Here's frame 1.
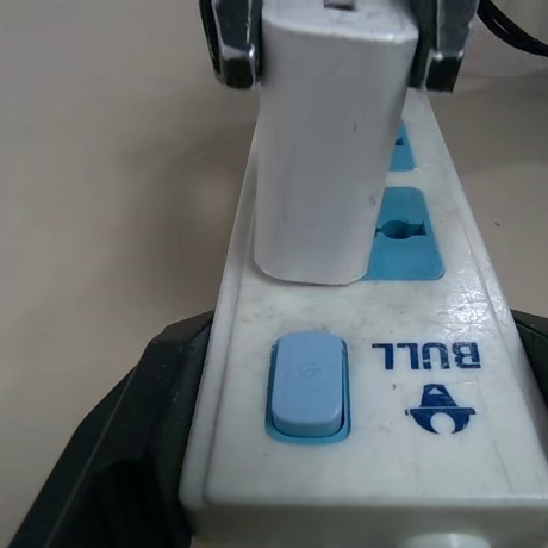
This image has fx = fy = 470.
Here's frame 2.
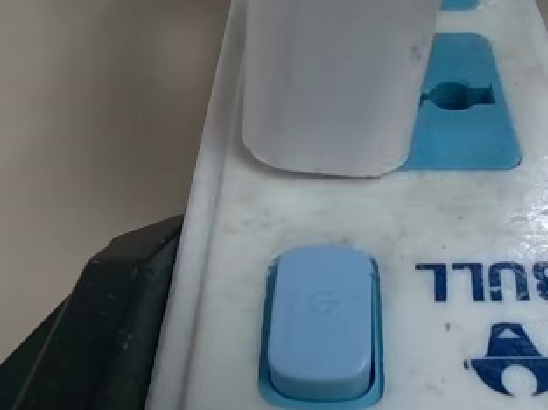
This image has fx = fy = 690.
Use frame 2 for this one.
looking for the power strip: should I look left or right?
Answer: right
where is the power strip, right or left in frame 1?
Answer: right
